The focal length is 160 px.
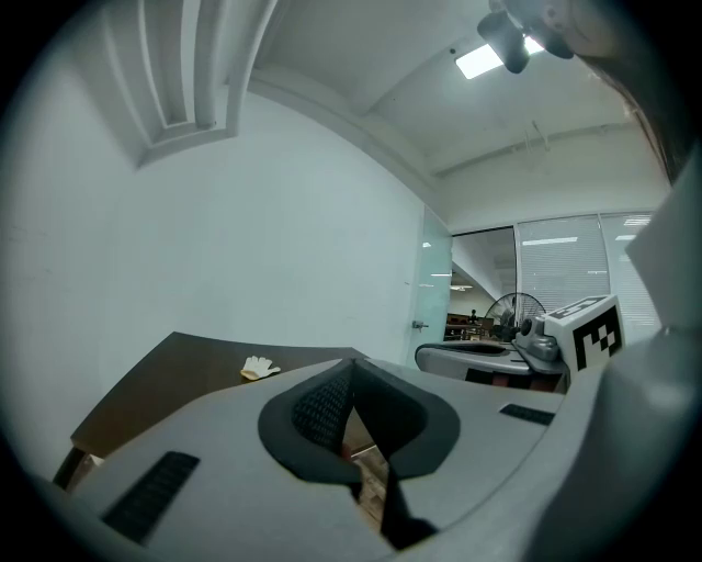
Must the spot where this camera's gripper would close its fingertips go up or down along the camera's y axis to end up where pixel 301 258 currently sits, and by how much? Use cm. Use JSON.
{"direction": "up", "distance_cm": 20.2}

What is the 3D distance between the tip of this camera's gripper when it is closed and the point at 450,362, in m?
0.083

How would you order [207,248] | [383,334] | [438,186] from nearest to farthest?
[207,248] < [383,334] < [438,186]

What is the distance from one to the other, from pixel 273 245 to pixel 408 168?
2.305 m

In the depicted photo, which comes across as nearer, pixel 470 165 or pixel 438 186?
pixel 470 165

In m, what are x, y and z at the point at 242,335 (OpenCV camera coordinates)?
(-0.657, 0.328, 0.859)

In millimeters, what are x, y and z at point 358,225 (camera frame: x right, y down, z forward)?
(44, -465, 1358)

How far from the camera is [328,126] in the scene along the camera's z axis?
122.8cm

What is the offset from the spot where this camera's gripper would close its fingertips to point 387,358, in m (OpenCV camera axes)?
(0.349, 0.747, 1.480)

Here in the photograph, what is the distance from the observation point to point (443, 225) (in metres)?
2.236

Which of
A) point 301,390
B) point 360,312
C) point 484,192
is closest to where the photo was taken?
point 301,390

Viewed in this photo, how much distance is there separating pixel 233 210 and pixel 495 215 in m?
2.996

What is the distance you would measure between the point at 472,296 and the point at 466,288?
0.478 metres

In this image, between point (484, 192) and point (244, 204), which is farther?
point (484, 192)

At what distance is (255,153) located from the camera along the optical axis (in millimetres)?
853

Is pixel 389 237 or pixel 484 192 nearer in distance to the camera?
pixel 389 237

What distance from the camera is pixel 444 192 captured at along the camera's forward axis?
2.520 metres

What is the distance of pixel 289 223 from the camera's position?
1.024 metres

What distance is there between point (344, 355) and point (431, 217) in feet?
6.614

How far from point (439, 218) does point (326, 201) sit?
5.851ft

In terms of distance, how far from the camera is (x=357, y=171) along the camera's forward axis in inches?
53.23

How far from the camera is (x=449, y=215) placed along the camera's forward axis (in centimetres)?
243.8

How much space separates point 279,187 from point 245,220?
323mm

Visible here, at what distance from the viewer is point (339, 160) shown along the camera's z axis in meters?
1.243

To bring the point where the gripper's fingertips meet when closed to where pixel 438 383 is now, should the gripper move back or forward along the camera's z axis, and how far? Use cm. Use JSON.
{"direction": "back", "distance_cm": 4.2}

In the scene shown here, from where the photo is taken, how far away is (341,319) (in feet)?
4.161

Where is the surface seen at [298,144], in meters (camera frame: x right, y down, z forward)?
(-0.414, -1.046, 1.027)
